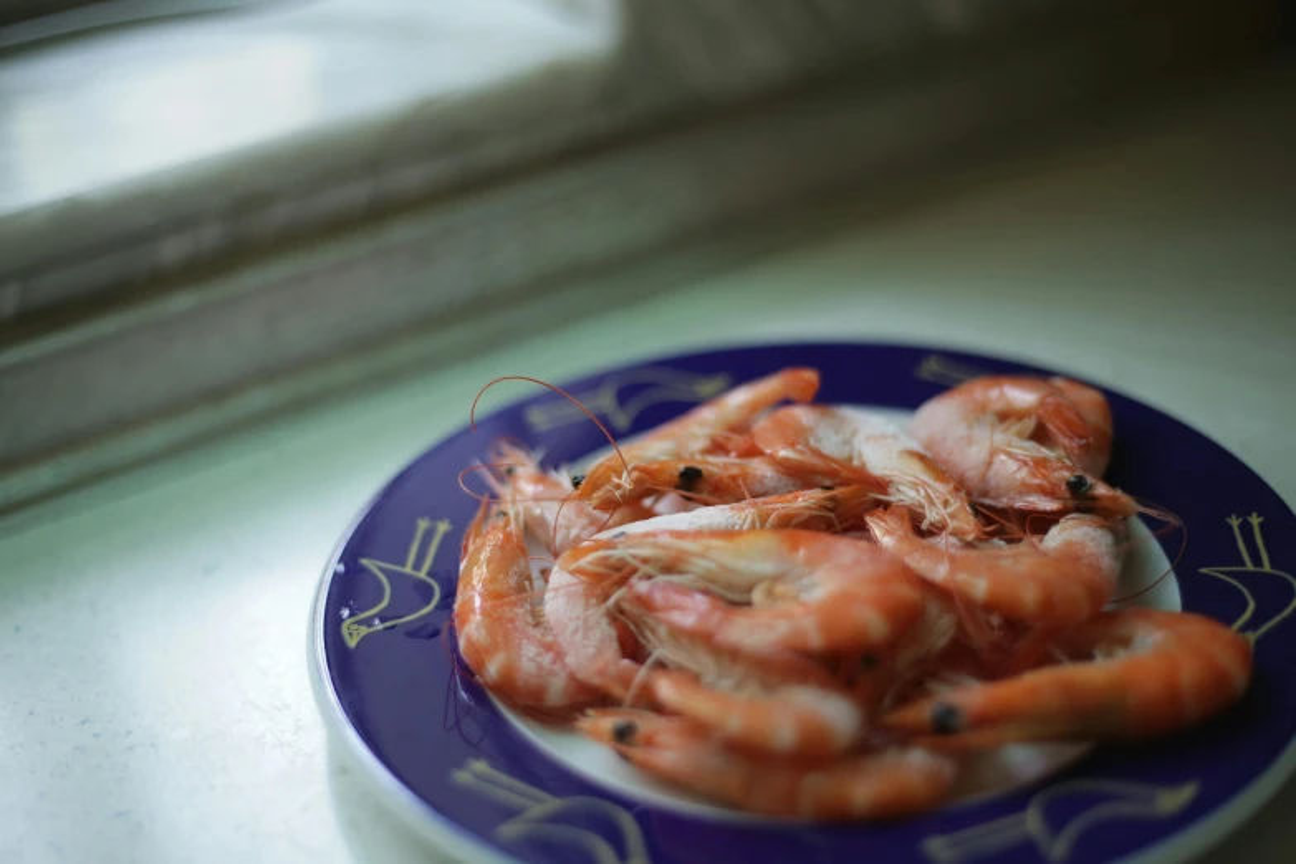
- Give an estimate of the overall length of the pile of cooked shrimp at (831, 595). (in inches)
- approx. 6.7 inches
